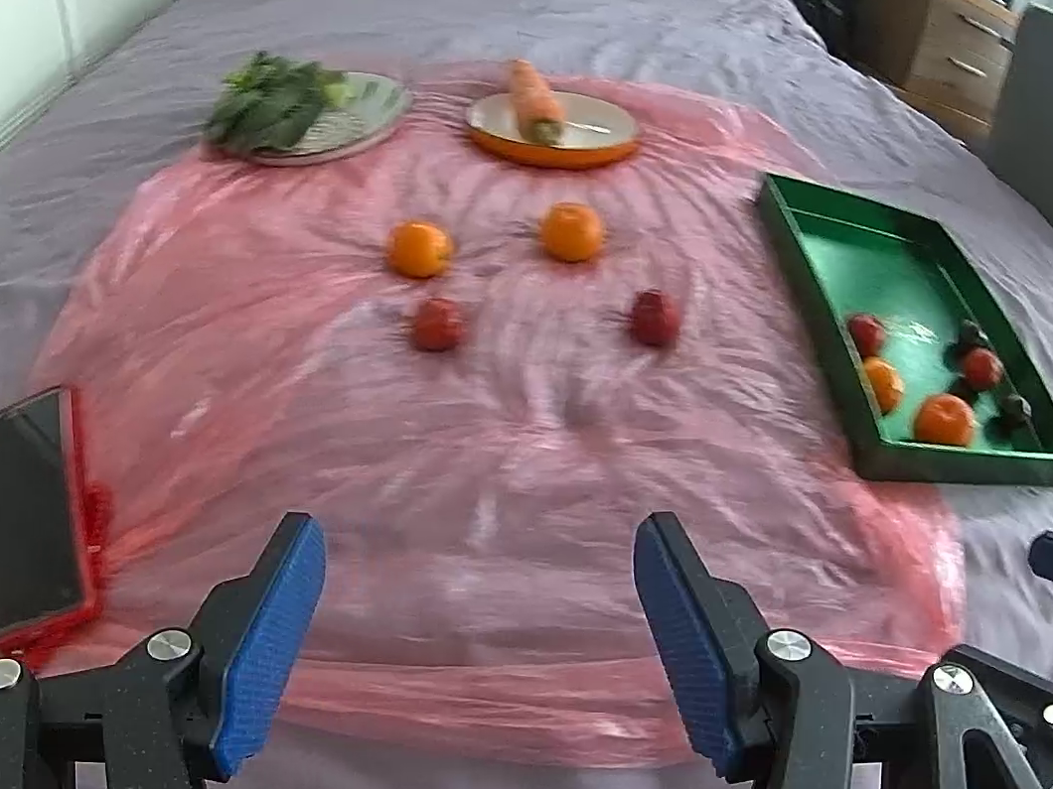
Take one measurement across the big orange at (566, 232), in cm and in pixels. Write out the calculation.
True span ≈ 4.6 cm
Edges: (539, 232), (604, 232)
Span in the image = 604 - 539 = 65 px
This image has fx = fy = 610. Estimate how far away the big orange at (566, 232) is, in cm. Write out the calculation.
Depth = focal length · true span / span in the image = 610 · 4.6 / 65 = 43.2 cm
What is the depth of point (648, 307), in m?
0.357
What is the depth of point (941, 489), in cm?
28.9
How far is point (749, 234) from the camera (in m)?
0.441
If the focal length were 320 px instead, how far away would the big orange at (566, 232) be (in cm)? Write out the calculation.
Depth = focal length · true span / span in the image = 320 · 4.6 / 65 = 22.6 cm
